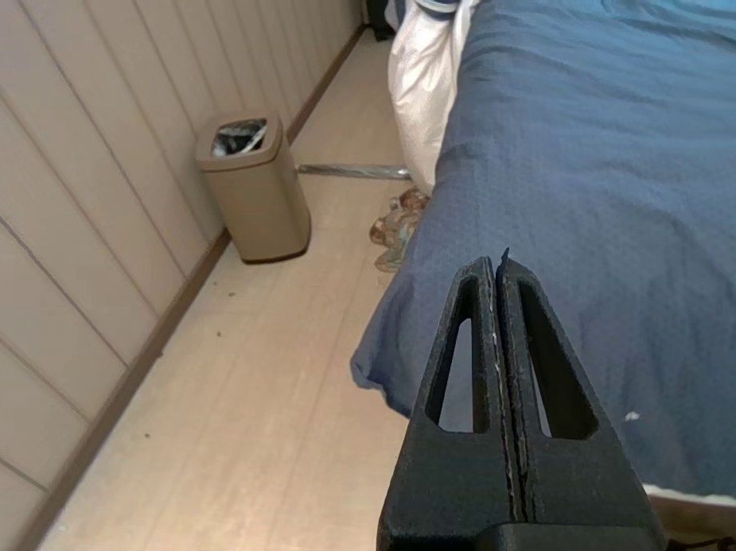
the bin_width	153 millimetres
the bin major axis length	302 millimetres
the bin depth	941 millimetres
